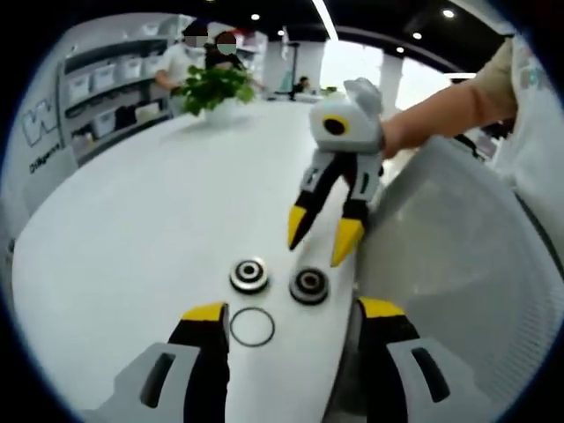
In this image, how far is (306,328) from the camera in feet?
0.55

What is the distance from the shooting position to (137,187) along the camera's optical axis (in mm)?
340

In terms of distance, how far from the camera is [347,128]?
167 mm

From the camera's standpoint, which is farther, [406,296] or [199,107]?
[199,107]

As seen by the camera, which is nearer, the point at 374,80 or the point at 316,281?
the point at 316,281

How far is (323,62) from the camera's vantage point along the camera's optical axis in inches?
120.52

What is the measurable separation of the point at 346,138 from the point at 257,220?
0.17 meters

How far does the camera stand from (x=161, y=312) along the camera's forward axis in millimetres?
156

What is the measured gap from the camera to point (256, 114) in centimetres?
95.8

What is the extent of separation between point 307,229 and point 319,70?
4517mm

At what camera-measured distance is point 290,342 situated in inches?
6.11

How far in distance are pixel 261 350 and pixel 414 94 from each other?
481.1 cm

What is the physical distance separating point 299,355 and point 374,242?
0.686 feet

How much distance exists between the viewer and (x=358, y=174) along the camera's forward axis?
18.7cm

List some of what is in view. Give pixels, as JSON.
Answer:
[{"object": "loose rubber ring", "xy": [253, 327]}]

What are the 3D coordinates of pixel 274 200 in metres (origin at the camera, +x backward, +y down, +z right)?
(-0.325, -0.030, -0.023)

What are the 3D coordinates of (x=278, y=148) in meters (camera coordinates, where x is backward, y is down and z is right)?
(-0.521, -0.201, -0.026)
